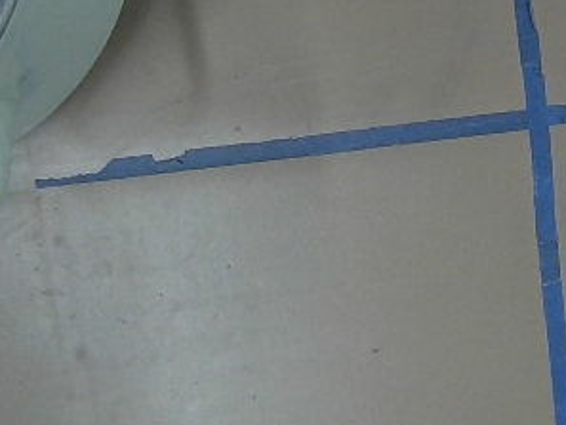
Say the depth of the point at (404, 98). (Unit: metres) 0.423 metres
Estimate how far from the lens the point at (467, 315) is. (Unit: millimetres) 441 millimetres
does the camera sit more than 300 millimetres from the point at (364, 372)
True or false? true
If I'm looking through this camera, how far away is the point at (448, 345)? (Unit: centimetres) 44.5 centimetres
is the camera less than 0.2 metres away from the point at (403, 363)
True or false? false
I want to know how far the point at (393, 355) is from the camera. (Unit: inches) 17.7 inches
